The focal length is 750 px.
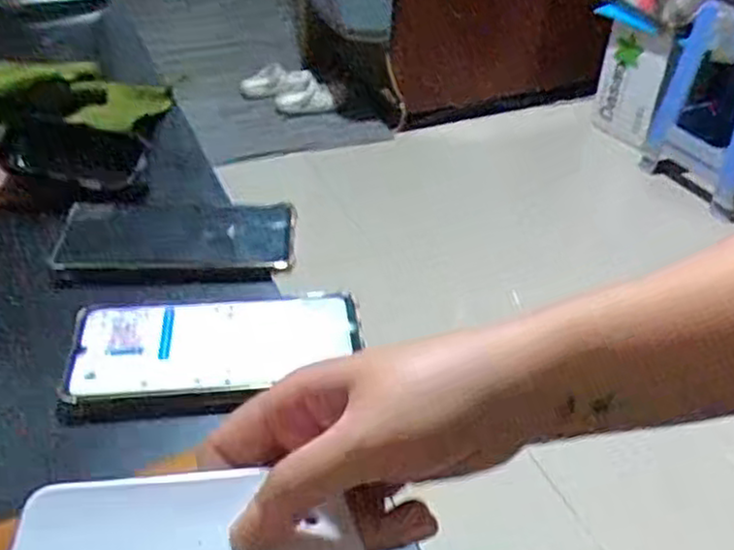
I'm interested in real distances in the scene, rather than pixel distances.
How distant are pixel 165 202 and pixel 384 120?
2138 mm

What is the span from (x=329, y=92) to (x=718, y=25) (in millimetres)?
1145

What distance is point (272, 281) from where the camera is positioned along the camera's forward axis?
1.641 feet

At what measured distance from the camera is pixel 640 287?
304 mm

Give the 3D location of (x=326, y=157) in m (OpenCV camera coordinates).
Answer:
(-0.131, -0.380, 2.406)

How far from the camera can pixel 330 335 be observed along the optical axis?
0.467 meters

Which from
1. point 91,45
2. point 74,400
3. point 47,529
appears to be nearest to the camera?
point 47,529

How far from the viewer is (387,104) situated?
248.9 centimetres

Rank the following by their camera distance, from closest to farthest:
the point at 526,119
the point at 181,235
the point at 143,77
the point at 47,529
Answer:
the point at 47,529 → the point at 181,235 → the point at 143,77 → the point at 526,119

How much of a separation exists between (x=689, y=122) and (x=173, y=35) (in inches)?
62.67

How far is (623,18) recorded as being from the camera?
7.047ft

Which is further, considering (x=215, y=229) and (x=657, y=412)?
(x=215, y=229)

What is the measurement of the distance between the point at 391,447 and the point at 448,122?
2480 mm

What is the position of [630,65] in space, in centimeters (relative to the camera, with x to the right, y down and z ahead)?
(78.1, -62.2, 221.3)

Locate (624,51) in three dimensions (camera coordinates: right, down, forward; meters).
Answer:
(0.759, -0.658, 2.199)

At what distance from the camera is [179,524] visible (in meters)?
0.262

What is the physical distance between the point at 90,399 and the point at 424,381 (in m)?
0.218

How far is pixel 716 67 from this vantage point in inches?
76.31

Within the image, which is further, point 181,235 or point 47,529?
point 181,235

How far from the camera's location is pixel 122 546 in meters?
0.254

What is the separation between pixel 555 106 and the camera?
2700mm

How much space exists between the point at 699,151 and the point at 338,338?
1957 millimetres

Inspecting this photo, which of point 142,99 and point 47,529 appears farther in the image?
point 142,99
